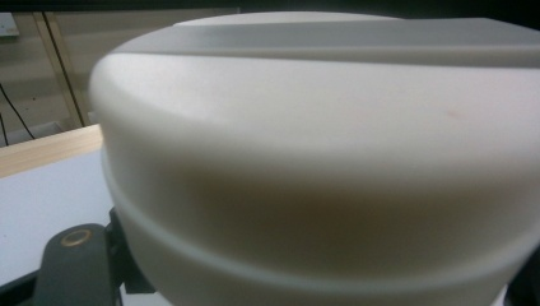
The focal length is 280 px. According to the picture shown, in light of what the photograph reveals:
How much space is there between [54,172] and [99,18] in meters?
1.187

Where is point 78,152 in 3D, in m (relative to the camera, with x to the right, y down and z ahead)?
(-0.212, -0.001, 0.303)

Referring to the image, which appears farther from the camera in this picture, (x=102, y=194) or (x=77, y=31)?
(x=77, y=31)

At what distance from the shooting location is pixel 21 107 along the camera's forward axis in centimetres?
106.6

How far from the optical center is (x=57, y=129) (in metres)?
1.192

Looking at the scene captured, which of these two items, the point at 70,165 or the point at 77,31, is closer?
the point at 70,165

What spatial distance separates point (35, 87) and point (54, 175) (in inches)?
45.51

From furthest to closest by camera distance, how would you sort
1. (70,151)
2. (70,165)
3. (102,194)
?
1. (70,151)
2. (70,165)
3. (102,194)

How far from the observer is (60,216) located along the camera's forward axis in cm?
19.5

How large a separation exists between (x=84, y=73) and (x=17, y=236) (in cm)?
124.9

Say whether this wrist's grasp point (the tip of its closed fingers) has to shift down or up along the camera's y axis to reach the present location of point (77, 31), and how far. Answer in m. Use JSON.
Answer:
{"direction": "up", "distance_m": 0.496}

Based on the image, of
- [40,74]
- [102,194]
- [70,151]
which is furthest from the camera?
[40,74]

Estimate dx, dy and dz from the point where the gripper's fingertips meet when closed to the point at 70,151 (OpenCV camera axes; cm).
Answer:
(-23.1, -1.0, 19.0)

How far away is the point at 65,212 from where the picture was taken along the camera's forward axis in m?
0.198

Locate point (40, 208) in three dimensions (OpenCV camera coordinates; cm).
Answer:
(-16.8, 4.0, 20.0)

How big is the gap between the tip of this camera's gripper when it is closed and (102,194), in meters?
0.177

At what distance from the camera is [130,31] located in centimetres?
123.3

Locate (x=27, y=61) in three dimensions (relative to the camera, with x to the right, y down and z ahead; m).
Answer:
(-0.908, -0.342, 1.026)

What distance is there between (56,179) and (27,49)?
1.136m

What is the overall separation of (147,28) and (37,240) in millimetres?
1339

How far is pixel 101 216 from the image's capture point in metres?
0.198

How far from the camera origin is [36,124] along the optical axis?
1127 mm

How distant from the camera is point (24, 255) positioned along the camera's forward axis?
168 millimetres

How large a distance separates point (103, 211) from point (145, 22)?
51.80 inches

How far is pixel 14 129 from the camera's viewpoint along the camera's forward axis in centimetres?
107.0
